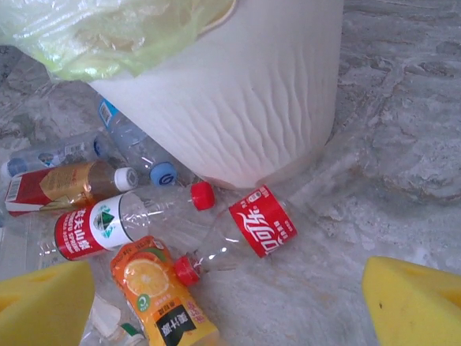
True or false: from the camera, it is false that the orange-label bottle at (173, 319) is right of the red wrap label at (260, 218)?
True
If a laser pointer held at the orange-label bottle at (173, 319) put its dot on the red wrap label at (260, 218), in which direction across the image was it shining, right or left?
Right
